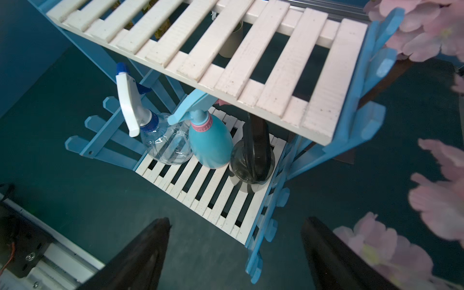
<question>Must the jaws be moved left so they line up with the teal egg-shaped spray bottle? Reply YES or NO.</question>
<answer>YES.</answer>
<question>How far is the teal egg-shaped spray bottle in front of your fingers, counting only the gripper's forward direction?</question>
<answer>Roughly 181 mm.</answer>
